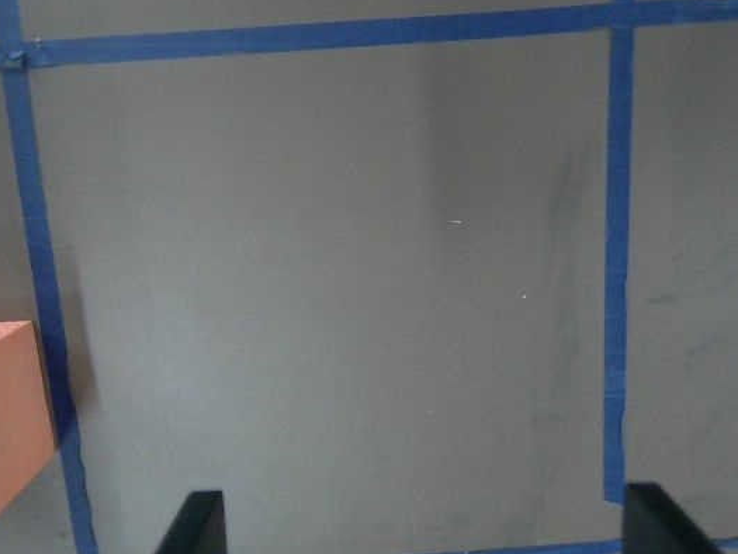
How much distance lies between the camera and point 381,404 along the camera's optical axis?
0.290m

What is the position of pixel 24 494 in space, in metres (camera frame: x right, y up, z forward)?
(-0.156, -0.099, 0.297)

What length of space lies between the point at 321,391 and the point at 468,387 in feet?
0.213

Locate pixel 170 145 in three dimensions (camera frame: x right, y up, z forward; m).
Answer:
(-0.080, 0.053, 0.264)

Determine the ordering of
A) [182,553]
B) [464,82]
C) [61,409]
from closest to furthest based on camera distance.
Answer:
[182,553] < [464,82] < [61,409]

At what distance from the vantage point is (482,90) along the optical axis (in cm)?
26.1

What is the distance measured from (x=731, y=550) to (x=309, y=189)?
0.260 meters

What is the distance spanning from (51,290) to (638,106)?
0.838ft

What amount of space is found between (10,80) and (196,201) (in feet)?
0.281

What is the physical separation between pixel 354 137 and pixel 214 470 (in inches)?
6.31

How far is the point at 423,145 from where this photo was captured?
26.5 centimetres

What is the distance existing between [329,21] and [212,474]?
0.660ft

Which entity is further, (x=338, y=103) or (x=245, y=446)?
(x=245, y=446)

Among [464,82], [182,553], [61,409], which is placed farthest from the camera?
[61,409]

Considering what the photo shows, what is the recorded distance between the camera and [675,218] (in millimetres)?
274

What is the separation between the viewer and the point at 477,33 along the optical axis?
0.256 meters

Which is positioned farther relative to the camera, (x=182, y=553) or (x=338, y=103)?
(x=338, y=103)

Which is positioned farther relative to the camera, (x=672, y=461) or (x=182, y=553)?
(x=672, y=461)

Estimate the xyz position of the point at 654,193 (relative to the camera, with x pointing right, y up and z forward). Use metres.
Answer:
(0.119, 0.035, 0.271)

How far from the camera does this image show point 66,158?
0.866ft

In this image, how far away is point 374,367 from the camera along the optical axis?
28.6cm

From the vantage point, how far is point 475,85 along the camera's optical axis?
0.260m

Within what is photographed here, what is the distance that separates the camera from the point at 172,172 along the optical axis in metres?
0.266
